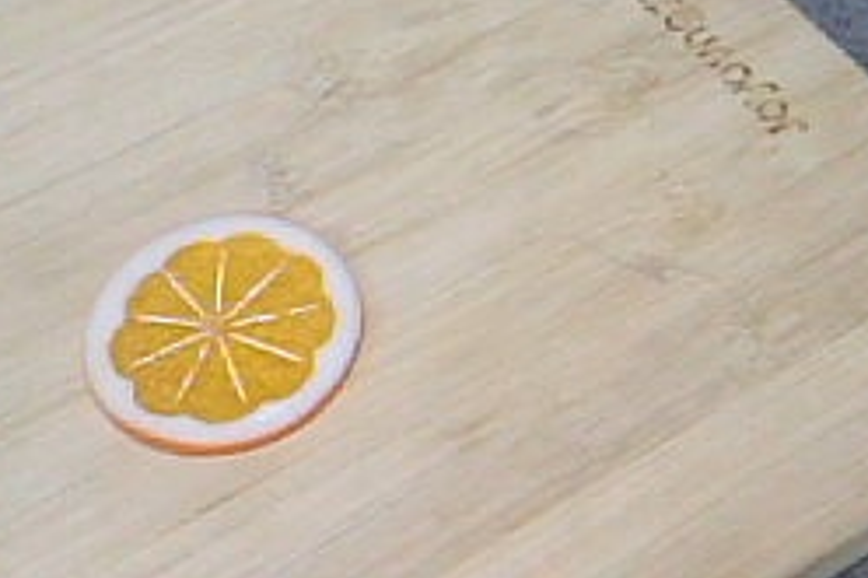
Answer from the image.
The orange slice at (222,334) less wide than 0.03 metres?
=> no
